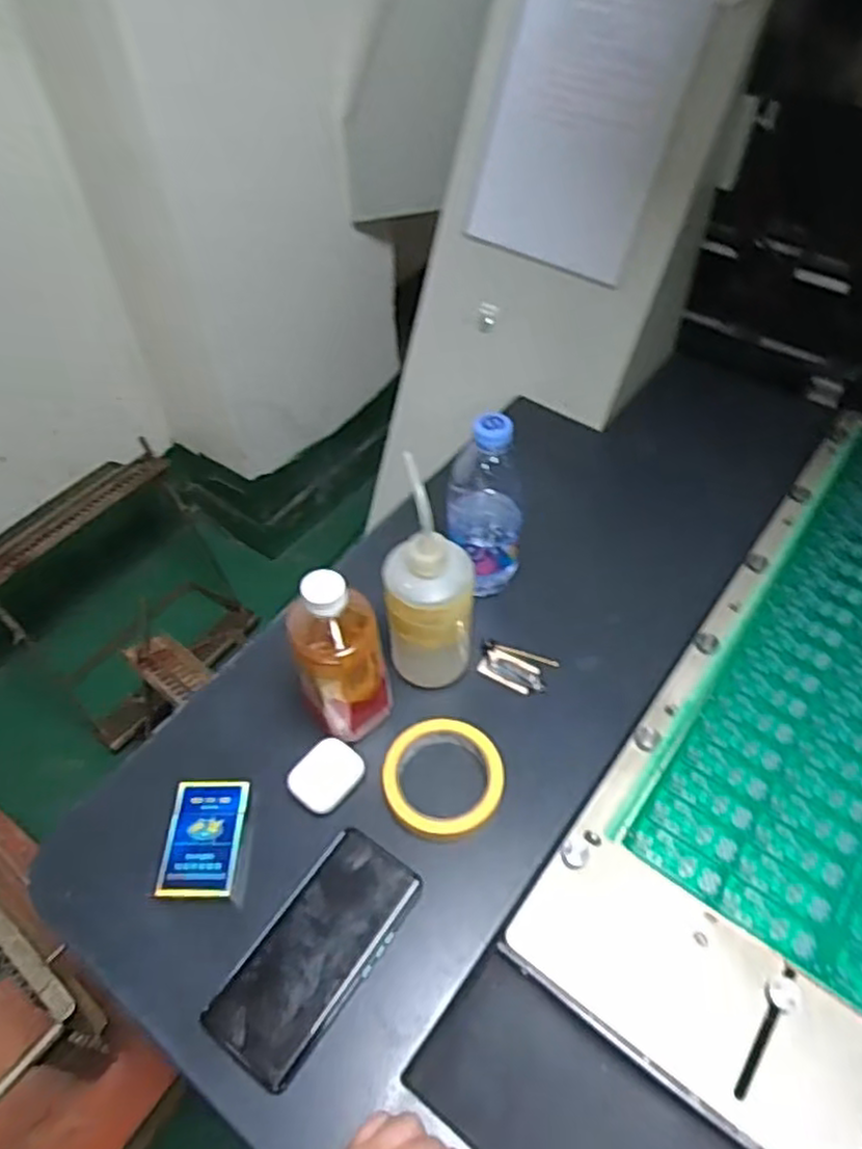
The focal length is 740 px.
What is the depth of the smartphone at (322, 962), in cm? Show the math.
Edge pixels: (390, 853), (238, 1065)
Actual size parallel to the image plane ≈ 19.1 cm
Size in the image = √((390 − 238)² + (1065 − 853)²) = 261 px
Distance = focal length × actual size ÷ size in the image = 740 × 19.1 ÷ 261 = 54.2 cm
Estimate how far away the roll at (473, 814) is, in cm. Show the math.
Edge pixels: (381, 778), (505, 778)
Actual size parallel to the image plane ≈ 10.3 cm
Size in the image = 505 − 381 = 124 px
Distance = focal length × actual size ÷ size in the image = 740 × 10.3 ÷ 124 = 61.5 cm
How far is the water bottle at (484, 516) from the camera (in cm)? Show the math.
Edge pixels: (483, 415), (483, 598)
Actual size parallel to the image plane ≈ 16.9 cm
Size in the image = 598 − 415 = 183 px
Distance = focal length × actual size ÷ size in the image = 740 × 16.9 ÷ 183 = 68.3 cm
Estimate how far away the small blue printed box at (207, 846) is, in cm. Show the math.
Edge pixels: (214, 781), (191, 899)
Actual size parallel to the image plane ≈ 9.5 cm
Size in the image = √((214 − 191)² + (899 − 781)²) = 120 px
Distance = focal length × actual size ÷ size in the image = 740 × 9.5 ÷ 120 = 58.6 cm
